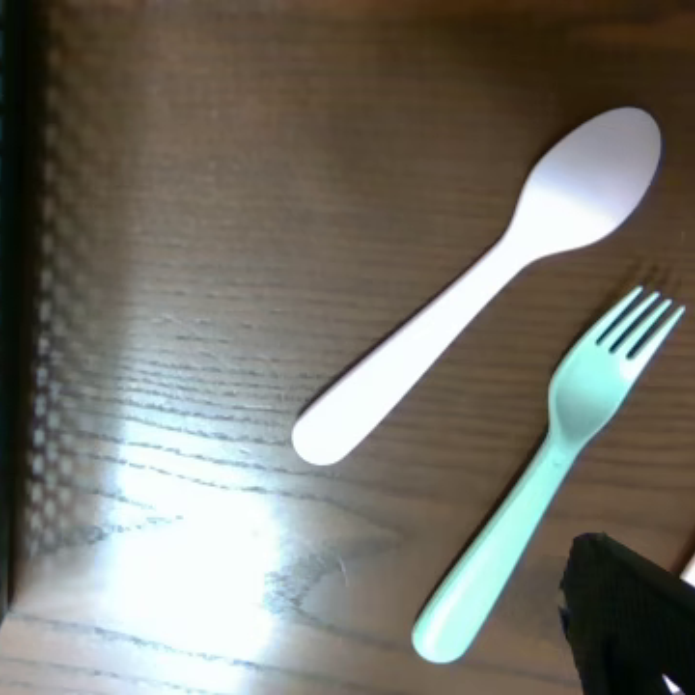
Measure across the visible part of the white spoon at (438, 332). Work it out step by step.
Real size: about 16.2 cm
Edge pixels: (310, 461), (651, 120)
Size in pixels = sqrt((651 - 310)^2 + (461 - 120)^2) = 482 px
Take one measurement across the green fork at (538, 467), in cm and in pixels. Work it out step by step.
Real size: about 16.1 cm
Edge pixels: (419, 654), (650, 293)
Size in pixels = sqrt((650 - 419)^2 + (654 - 293)^2) = 429 px
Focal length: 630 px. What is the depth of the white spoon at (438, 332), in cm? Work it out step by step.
Distance = focal length * real size / size in pixels = 630 * 16.2 / 482 = 21.2 cm
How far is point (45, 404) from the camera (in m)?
0.238
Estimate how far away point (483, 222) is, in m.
0.211
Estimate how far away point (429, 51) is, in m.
0.200
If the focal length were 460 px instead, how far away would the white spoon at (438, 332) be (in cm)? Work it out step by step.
Distance = focal length * real size / size in pixels = 460 * 16.2 / 482 = 15.5 cm
